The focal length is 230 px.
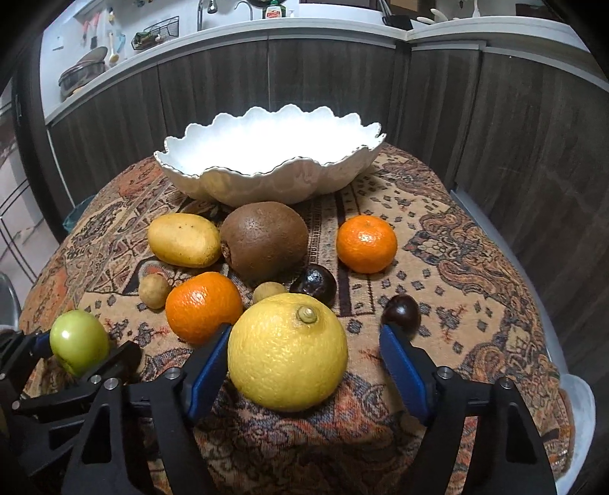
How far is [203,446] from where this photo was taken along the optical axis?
8.7cm

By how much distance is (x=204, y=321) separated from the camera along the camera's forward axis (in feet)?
0.36

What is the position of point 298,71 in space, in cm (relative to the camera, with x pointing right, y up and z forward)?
(-2.9, 58.8, 54.7)

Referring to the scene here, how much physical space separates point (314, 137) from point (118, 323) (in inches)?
14.15

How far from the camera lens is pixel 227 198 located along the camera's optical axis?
190mm

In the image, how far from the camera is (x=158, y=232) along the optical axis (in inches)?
6.35

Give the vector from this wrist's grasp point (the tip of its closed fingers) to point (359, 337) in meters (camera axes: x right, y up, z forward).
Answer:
(0.031, -0.010, 0.008)

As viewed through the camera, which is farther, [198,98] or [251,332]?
[198,98]

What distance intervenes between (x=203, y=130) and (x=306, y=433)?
0.39 meters

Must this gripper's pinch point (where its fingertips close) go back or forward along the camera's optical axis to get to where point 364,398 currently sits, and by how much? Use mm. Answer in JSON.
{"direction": "back", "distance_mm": 19}

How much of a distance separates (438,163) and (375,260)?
466 mm

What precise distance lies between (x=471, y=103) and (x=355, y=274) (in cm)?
43.7

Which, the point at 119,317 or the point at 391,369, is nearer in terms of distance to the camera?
the point at 391,369

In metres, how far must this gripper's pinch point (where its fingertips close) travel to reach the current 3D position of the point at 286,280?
0.05

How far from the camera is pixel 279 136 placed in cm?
35.4

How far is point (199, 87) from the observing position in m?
0.56

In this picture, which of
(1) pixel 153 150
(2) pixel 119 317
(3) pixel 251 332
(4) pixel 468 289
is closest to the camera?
(3) pixel 251 332

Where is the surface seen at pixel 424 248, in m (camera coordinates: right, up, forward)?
(0.105, 0.012, 0.192)

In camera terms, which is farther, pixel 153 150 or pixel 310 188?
pixel 153 150

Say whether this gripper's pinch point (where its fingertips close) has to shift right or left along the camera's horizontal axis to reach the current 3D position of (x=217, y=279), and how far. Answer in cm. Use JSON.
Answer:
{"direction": "left", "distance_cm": 5.2}

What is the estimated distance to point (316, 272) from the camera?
14.5 centimetres

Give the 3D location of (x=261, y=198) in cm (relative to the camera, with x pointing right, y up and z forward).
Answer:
(-4.1, 5.6, 19.7)

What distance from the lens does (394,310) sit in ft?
0.42

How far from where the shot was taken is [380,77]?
21.64 inches

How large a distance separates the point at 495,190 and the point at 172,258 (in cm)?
46.2

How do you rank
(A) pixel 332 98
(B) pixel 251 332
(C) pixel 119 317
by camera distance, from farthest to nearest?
1. (A) pixel 332 98
2. (C) pixel 119 317
3. (B) pixel 251 332

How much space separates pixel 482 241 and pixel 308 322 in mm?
228
